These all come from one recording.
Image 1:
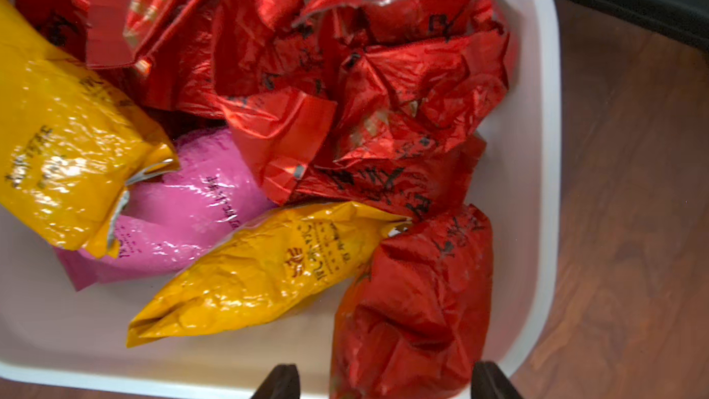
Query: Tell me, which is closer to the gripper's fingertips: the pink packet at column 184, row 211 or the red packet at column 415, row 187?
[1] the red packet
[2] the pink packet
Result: 1
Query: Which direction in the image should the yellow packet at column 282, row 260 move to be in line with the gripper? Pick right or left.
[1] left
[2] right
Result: 2
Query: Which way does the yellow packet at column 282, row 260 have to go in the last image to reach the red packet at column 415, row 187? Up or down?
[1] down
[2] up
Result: 2
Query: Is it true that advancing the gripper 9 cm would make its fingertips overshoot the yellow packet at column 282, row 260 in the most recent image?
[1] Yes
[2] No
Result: 1
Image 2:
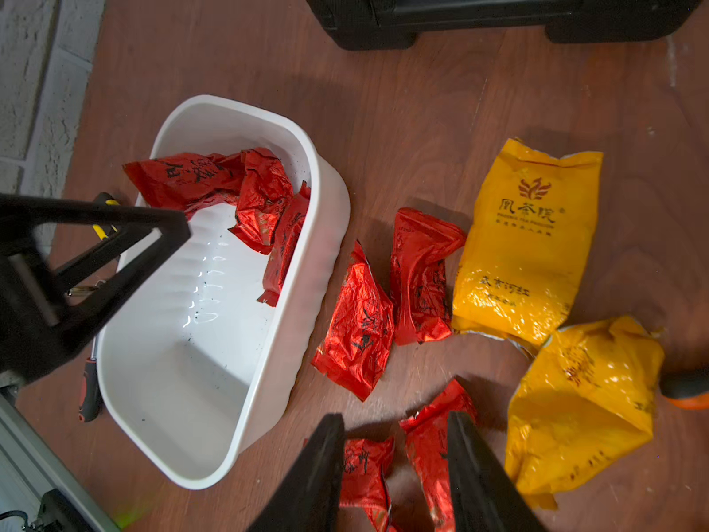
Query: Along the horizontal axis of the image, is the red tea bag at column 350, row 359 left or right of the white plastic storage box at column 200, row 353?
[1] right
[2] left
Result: 1
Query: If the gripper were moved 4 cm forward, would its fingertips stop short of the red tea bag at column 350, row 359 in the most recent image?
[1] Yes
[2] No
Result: 1
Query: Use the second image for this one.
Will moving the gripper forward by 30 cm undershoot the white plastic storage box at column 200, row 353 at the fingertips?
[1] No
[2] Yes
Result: 1
